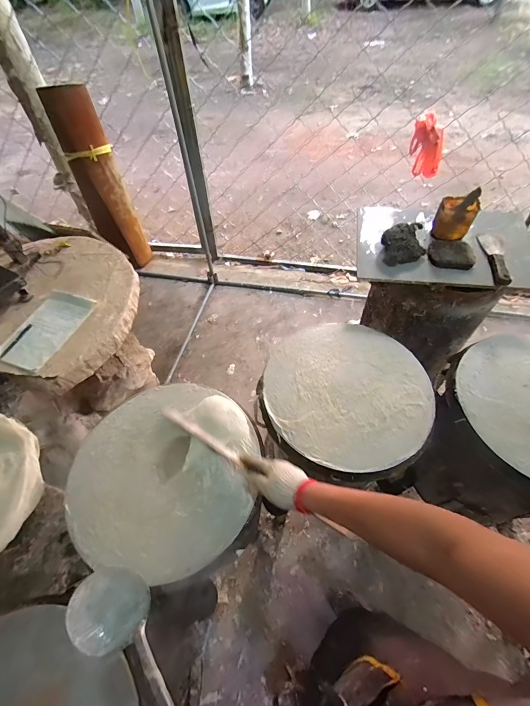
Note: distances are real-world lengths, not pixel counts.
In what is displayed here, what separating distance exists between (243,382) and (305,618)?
1.024 metres

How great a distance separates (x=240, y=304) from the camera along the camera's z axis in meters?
2.065

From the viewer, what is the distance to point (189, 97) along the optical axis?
1713 millimetres

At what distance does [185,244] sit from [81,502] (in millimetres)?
2364

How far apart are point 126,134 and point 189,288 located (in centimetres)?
109.7

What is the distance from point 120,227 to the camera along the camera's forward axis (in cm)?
214.3

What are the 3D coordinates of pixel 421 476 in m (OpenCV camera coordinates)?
(0.488, 0.383, 0.983)

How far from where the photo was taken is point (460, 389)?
2.441 feet

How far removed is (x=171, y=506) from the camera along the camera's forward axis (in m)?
0.614

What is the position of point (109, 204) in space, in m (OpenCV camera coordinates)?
(-1.002, -0.959, 2.035)

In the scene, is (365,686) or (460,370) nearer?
(365,686)

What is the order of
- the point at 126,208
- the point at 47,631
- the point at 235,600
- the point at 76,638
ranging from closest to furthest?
the point at 76,638, the point at 47,631, the point at 235,600, the point at 126,208

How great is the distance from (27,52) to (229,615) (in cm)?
304.9

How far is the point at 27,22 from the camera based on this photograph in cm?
171.9

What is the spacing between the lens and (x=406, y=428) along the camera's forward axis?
27.13 inches

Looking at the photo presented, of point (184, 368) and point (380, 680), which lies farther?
point (184, 368)

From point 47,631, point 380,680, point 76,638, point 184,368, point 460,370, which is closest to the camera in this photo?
point 76,638

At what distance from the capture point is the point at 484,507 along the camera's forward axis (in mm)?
879

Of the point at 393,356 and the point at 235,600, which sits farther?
the point at 235,600

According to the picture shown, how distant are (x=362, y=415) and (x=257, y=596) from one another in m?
0.961

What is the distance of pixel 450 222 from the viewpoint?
860 millimetres

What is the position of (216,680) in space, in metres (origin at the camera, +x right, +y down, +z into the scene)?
(-0.166, 1.120, 1.081)

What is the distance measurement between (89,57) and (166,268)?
1221 millimetres
